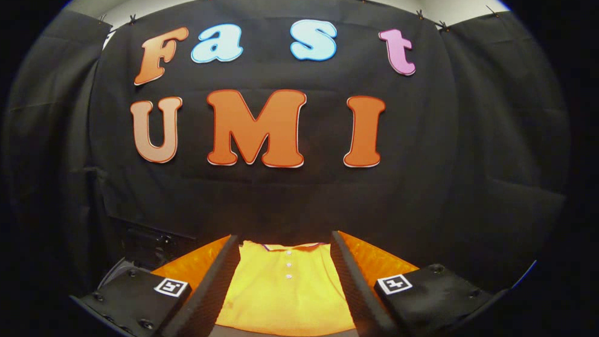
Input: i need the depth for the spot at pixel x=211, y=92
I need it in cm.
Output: The camera is 70.3 cm from the spot at pixel x=211, y=92.
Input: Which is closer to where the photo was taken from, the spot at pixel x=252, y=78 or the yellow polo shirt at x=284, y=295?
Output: The yellow polo shirt at x=284, y=295 is closer.
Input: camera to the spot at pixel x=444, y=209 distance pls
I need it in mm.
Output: 911 mm.
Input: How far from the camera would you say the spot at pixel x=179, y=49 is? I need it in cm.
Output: Looks like 64.8 cm.
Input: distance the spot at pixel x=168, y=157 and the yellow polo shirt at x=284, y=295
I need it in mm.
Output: Best guess: 787 mm.
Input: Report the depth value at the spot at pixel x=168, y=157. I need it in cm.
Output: 74.4 cm or so.
